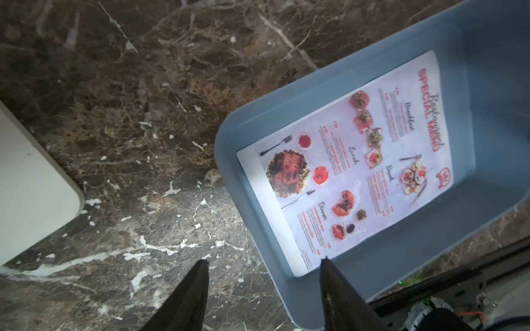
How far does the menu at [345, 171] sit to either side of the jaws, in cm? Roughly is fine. right 8 centimetres
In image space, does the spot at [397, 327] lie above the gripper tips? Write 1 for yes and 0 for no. 0
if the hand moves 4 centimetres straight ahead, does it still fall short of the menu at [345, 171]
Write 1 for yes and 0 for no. 1
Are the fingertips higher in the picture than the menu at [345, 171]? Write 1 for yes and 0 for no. 0
